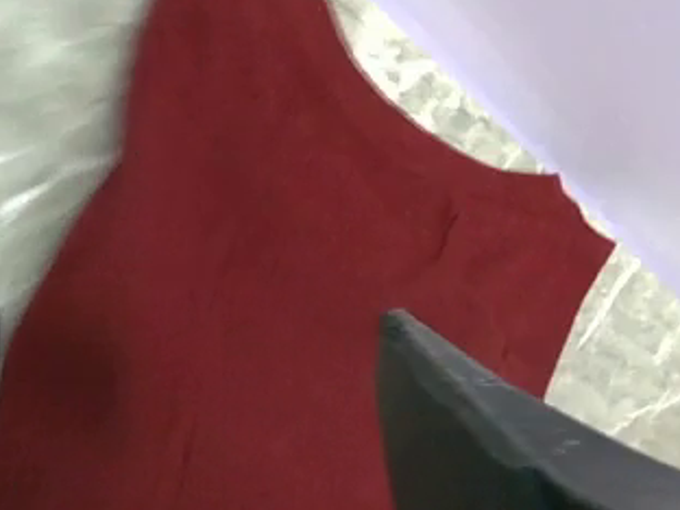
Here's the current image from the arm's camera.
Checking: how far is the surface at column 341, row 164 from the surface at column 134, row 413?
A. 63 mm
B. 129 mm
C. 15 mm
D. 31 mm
B.
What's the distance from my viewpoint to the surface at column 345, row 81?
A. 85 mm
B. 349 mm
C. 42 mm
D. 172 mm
B.
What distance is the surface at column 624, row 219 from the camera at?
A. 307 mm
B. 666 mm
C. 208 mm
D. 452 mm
D.
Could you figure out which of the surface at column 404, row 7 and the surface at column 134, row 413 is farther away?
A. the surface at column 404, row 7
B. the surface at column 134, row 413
A.
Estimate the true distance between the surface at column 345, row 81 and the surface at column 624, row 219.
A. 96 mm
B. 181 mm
B.
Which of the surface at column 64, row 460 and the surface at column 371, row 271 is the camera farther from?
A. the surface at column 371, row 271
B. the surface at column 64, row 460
A.
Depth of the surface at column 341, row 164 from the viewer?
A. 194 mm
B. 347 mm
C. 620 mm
B.
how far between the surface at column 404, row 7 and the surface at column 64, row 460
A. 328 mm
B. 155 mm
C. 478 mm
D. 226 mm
D.
